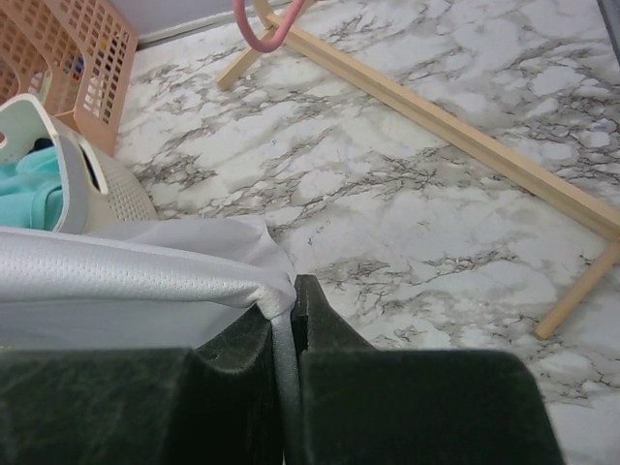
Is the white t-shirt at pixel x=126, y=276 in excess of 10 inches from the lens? no
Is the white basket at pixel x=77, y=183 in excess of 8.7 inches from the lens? yes
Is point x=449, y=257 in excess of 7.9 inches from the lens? yes
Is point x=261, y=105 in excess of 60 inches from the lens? no
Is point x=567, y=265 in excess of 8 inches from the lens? yes
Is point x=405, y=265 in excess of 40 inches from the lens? no
